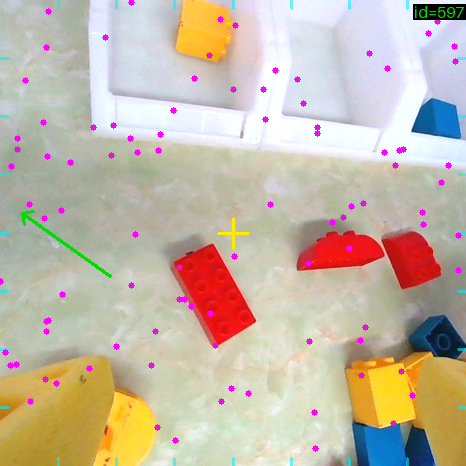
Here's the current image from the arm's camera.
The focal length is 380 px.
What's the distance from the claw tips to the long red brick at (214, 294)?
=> 0.167 m.
